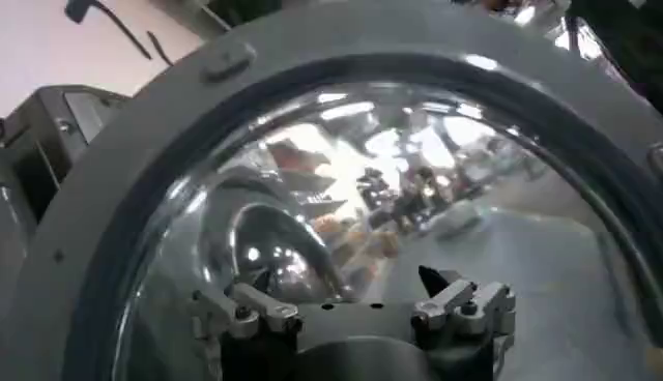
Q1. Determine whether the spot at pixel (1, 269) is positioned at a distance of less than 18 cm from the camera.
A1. No

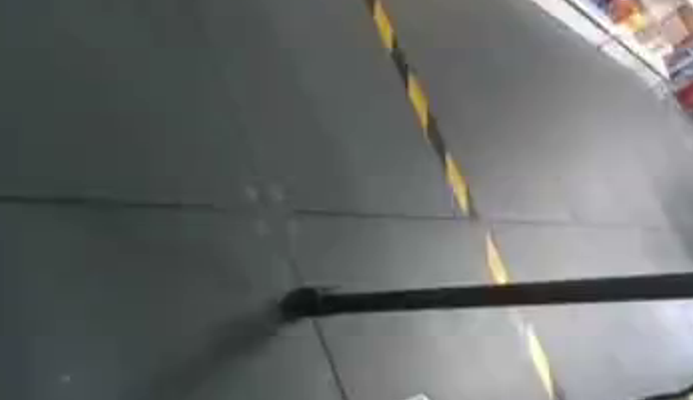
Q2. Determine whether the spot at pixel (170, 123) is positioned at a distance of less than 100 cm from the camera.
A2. Yes

